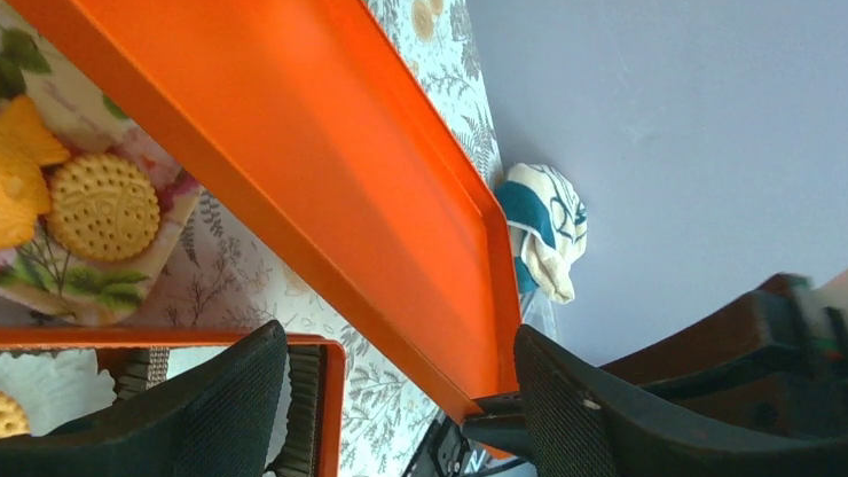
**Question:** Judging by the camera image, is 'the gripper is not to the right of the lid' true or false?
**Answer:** false

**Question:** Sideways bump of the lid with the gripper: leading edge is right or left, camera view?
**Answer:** left

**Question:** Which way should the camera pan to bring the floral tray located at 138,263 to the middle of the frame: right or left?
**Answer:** left

